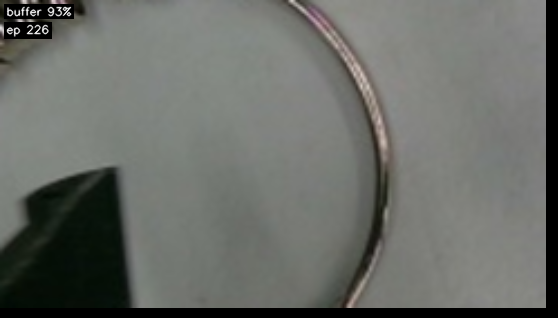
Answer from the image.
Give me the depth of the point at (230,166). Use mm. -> The picture puts the point at (230,166) at a depth of 130 millimeters.
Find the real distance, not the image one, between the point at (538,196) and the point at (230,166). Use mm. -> The segment joining the point at (538,196) and the point at (230,166) has a length of 61 millimeters.
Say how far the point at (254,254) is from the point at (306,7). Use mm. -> The distance of the point at (254,254) from the point at (306,7) is about 49 millimeters.
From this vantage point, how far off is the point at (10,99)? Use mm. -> The distance between the lens and the point at (10,99) is 132 millimeters.
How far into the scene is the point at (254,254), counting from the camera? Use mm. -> From where the picture was taken, the point at (254,254) is about 131 millimeters away.
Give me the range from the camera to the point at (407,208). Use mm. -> From the lens, the point at (407,208) is about 129 millimeters away.
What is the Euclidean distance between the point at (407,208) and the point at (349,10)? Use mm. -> The straight-line distance between the point at (407,208) and the point at (349,10) is 40 millimeters.
